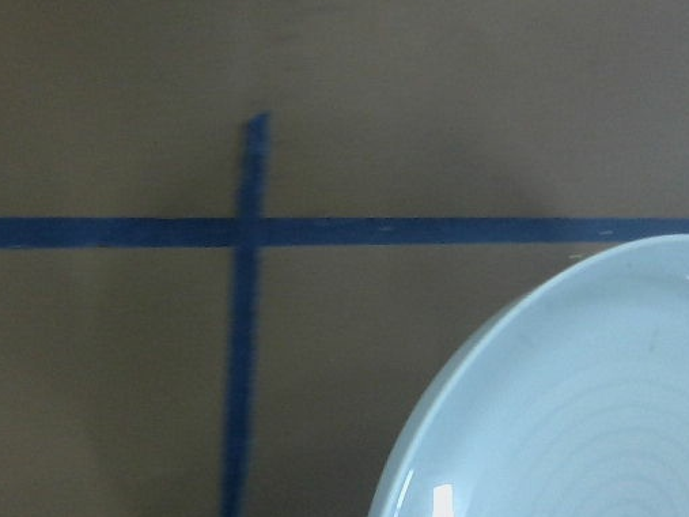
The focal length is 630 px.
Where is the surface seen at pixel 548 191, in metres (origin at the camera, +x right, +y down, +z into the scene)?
(0.077, -0.025, 0.245)

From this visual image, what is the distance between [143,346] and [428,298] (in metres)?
0.102

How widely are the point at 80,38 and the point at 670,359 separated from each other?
204 mm

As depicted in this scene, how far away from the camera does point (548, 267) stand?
0.244 metres

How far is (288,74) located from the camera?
8.48 inches

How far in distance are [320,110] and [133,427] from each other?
123 millimetres

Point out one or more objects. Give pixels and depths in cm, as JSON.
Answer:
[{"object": "plate", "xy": [599, 474], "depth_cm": 18.8}]

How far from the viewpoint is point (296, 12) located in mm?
216

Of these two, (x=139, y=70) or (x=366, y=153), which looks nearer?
(x=139, y=70)

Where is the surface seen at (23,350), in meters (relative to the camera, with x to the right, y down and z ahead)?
(-0.099, 0.028, 0.190)

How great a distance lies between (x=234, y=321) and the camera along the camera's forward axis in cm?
21.1

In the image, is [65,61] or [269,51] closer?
[65,61]

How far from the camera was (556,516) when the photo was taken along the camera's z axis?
0.602 ft

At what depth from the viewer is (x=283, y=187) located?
21.5cm

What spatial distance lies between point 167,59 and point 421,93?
0.289 ft

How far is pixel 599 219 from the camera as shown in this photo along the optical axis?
0.825 feet

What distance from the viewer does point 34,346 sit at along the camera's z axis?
0.191m

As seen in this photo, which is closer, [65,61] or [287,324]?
[65,61]
